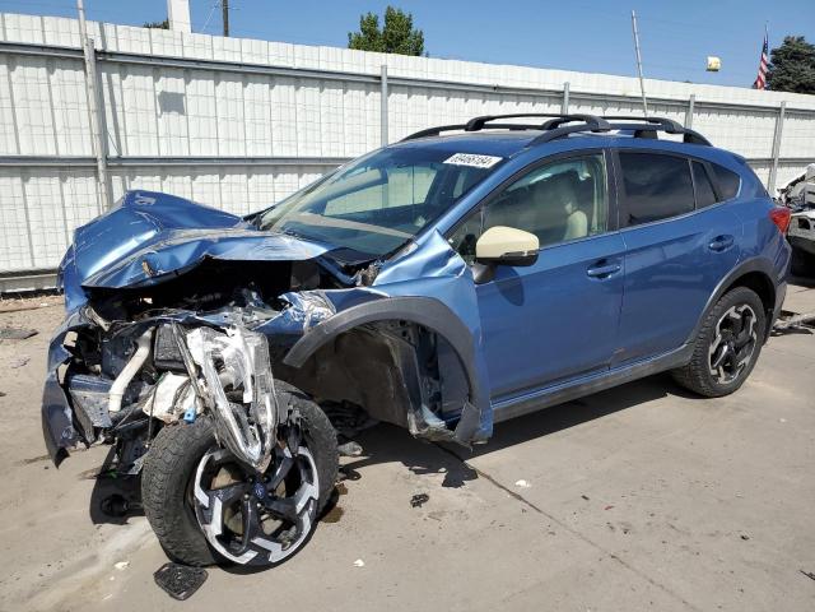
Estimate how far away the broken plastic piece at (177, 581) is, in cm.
290.8
